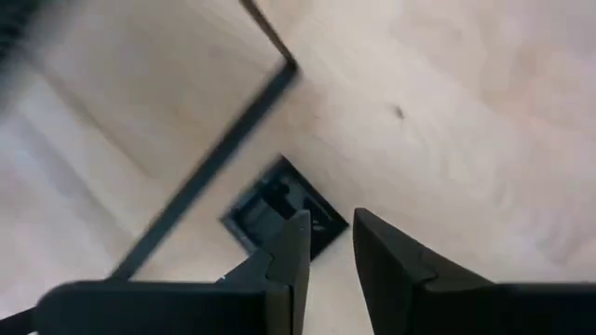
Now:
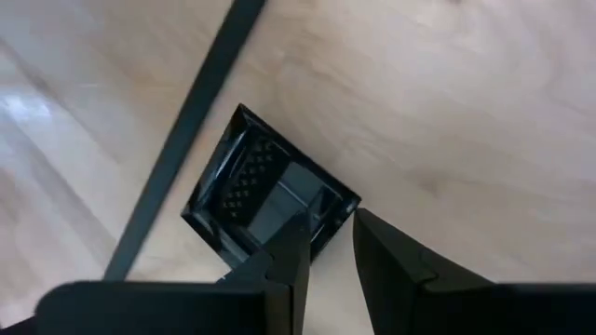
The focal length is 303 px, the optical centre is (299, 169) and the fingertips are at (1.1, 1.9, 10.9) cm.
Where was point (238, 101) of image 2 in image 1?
[277, 151]
